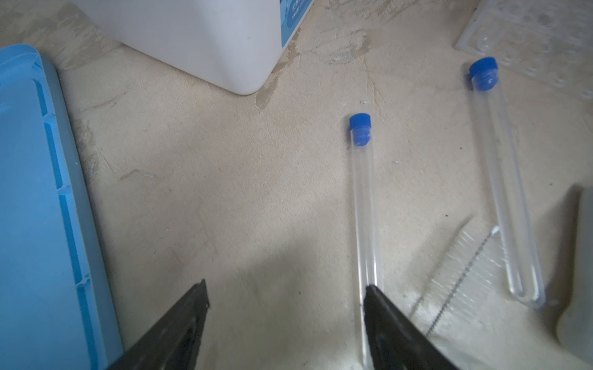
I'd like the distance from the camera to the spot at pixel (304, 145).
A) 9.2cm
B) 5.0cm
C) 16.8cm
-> C
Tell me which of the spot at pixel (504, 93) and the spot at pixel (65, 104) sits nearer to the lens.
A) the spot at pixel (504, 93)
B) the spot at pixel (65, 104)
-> A
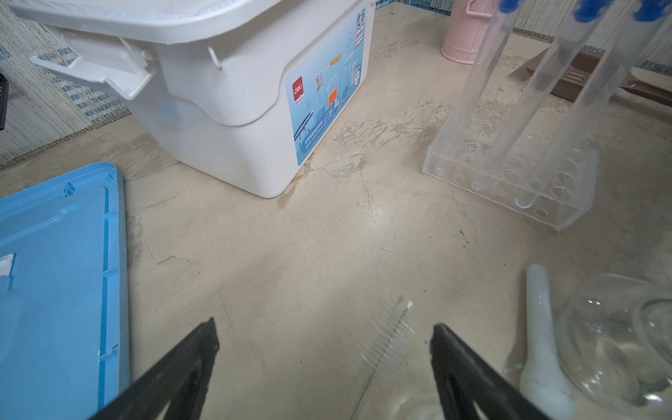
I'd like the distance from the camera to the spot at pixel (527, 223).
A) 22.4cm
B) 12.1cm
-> A
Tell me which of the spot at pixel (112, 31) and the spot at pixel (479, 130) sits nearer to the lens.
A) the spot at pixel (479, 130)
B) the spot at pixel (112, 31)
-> B
